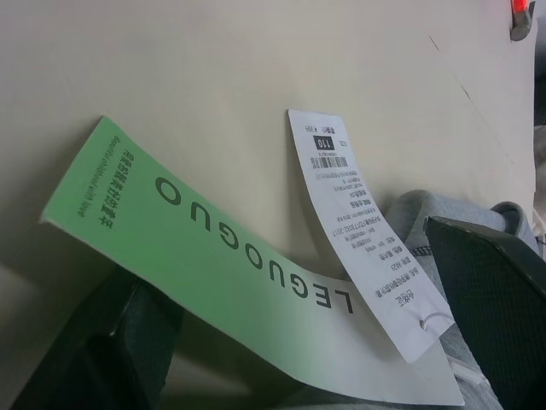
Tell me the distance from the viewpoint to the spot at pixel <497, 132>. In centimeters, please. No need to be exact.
30 cm
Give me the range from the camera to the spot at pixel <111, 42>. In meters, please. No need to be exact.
0.08 m
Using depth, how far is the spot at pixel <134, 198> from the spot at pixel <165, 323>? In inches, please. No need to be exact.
1 in
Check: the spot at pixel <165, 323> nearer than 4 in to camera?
Yes
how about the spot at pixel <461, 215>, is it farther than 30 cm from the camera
No
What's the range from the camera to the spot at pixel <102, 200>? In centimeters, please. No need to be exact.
7 cm
